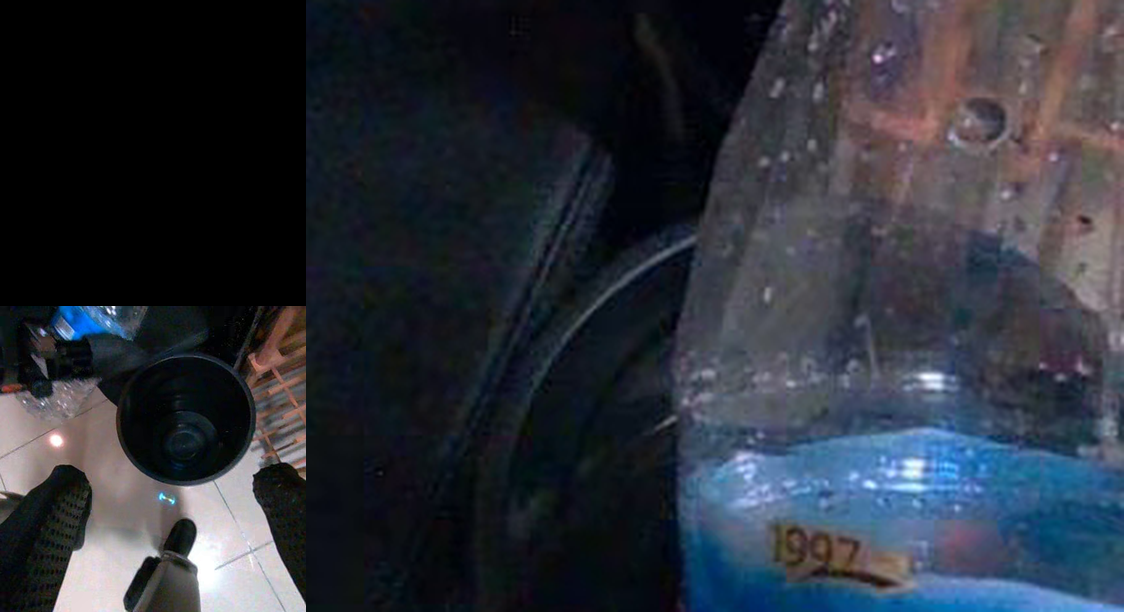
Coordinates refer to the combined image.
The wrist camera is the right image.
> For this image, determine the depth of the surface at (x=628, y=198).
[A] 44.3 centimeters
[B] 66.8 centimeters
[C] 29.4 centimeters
A
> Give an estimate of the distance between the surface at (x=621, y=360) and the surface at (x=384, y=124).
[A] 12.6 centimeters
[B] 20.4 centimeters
A
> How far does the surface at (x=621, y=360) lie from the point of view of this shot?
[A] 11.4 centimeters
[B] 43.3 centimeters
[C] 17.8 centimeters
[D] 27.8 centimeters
B
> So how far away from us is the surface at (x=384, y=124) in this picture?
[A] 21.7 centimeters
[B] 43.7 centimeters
B
